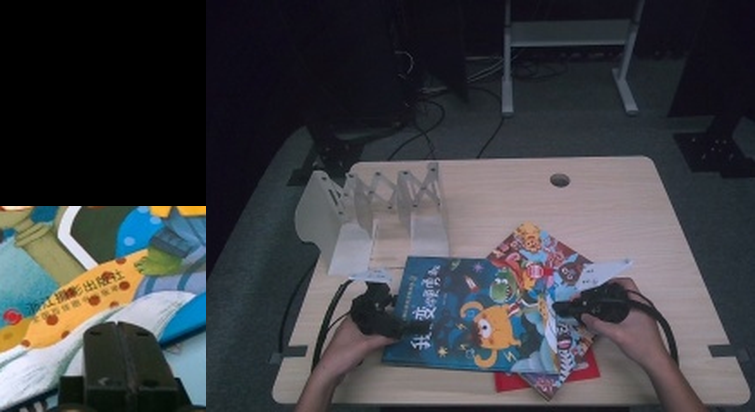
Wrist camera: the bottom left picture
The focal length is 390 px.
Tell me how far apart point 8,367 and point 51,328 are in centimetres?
1.5

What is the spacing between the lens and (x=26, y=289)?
0.349 feet

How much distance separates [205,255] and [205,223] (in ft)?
0.048

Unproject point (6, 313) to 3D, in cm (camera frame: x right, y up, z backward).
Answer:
(-2.6, -0.1, -10.2)

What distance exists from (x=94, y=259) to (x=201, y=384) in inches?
1.84

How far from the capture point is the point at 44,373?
94 mm

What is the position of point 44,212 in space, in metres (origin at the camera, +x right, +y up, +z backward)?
(-0.019, 0.031, -0.127)

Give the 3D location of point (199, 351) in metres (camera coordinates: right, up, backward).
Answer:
(0.028, -0.013, -0.119)

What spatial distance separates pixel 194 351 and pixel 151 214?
0.146 feet

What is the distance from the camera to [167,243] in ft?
0.385

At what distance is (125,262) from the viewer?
4.41 inches

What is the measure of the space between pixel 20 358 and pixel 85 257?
36 mm

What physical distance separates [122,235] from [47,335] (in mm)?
40

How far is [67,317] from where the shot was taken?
0.334ft

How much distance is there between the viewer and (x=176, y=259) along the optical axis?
0.113 meters

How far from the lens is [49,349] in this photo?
97mm

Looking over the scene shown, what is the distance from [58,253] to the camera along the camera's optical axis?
11.5 cm

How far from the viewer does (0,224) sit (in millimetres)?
123
